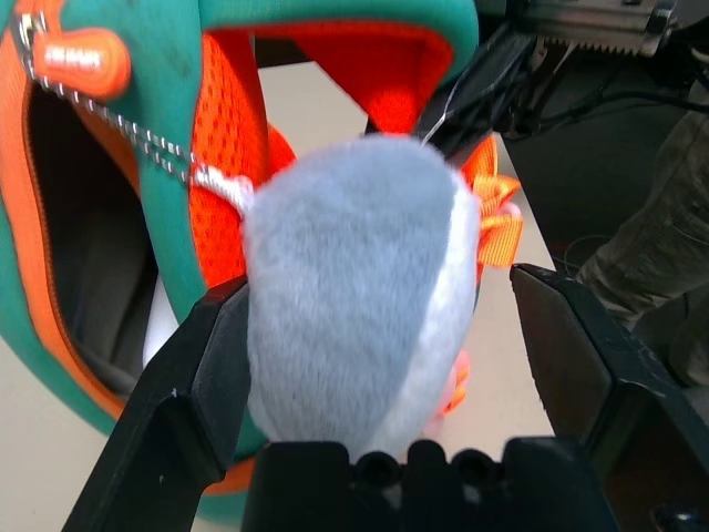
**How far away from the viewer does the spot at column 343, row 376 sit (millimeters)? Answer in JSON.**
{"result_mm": 100}

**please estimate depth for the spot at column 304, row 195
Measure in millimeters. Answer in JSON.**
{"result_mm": 120}

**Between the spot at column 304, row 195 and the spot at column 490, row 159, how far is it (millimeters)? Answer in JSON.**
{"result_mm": 111}

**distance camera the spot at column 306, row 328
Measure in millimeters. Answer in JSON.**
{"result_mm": 103}

